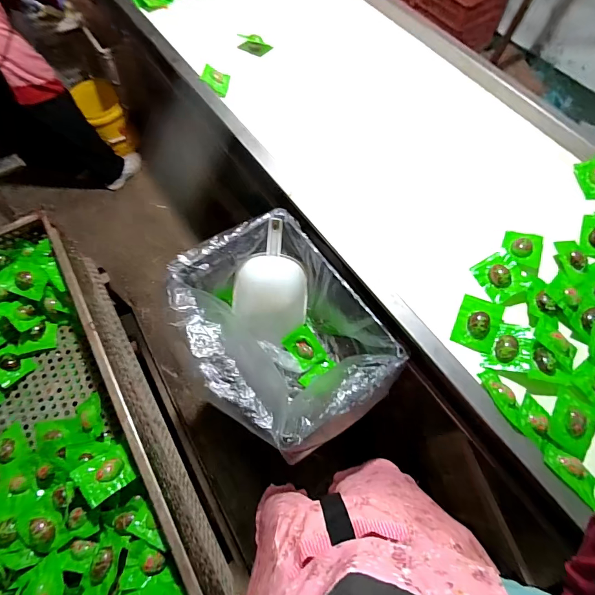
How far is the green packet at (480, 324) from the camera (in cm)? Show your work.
Endpoints: (486, 300), (469, 349)
True size ≈ 9.9 cm
Apparent size = √((486 − 469)² + (349 − 300)²) = 52 px
Focal length ≈ 360 px
Depth = focal length × true size ÷ apparent size = 360 × 9.9 ÷ 52 = 68.5 cm
